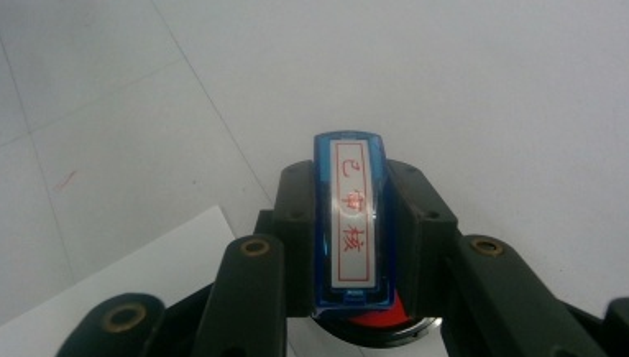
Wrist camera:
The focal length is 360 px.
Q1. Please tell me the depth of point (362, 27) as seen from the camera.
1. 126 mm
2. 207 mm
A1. 2. 207 mm

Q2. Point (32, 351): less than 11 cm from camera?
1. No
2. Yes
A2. 1. No

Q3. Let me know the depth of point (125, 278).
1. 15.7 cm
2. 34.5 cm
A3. 1. 15.7 cm

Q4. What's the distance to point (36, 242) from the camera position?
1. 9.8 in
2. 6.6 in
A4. 2. 6.6 in

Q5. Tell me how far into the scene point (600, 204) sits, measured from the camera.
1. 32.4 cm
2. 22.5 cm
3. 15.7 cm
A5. 3. 15.7 cm

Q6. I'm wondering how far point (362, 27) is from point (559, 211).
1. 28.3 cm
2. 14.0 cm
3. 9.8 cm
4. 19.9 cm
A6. 2. 14.0 cm

